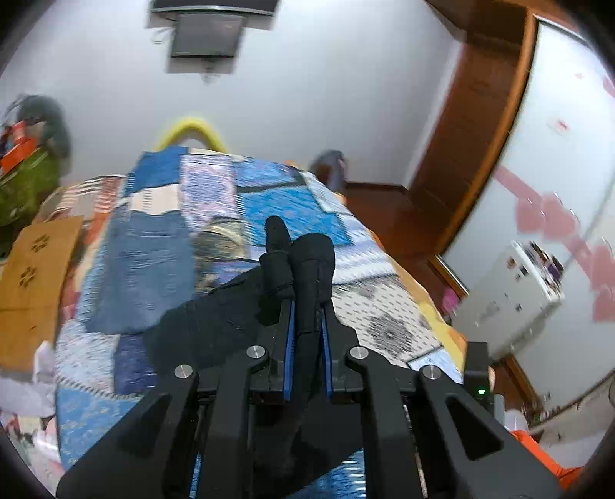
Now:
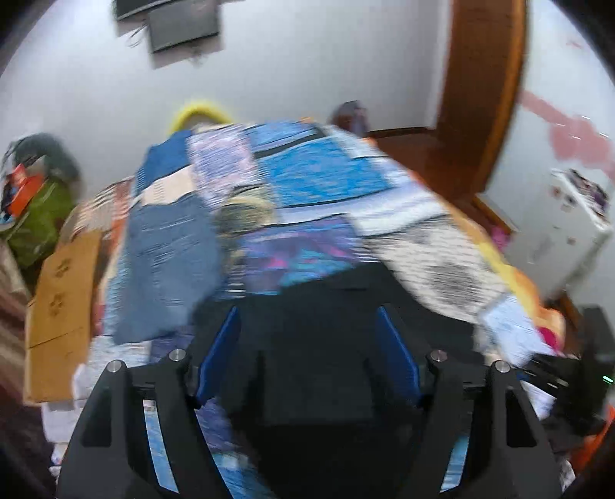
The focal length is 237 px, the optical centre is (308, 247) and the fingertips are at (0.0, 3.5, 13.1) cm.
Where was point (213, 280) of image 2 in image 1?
[184, 295]
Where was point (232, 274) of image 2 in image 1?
[202, 294]
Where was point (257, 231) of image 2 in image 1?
[228, 261]
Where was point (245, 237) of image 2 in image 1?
[217, 265]
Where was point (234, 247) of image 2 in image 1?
[206, 270]
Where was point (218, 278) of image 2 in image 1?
[189, 294]
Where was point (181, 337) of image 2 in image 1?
[147, 338]
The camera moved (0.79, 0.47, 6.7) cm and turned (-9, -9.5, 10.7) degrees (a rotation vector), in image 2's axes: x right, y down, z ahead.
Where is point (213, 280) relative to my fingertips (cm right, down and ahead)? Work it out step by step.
Same point in image 1: (184, 295)
Lens distortion: too large to triangulate
Depth by eye ≈ 32.6 cm
Right of the camera ≈ -14.0 cm
Down from the camera ≈ 4.9 cm
From the fingertips = (right, down, depth) - fingertips = (-14.0, 4.9, 32.6) - (0.0, 3.5, 13.1) = (-14.0, 1.4, 19.5) cm
Is that point where the fingertips would close? no
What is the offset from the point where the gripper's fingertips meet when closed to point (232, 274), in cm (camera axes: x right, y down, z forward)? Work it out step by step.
Same point in image 1: (202, 294)
Lens distortion: too large to triangulate
Depth by eye ≈ 31.7 cm
Right of the camera ≈ -10.6 cm
Down from the camera ≈ 3.7 cm
From the fingertips = (right, down, depth) - fingertips = (-10.6, 3.7, 31.7) - (0.0, 3.5, 13.1) = (-10.6, 0.2, 18.6) cm
Is that point where the fingertips would close? no
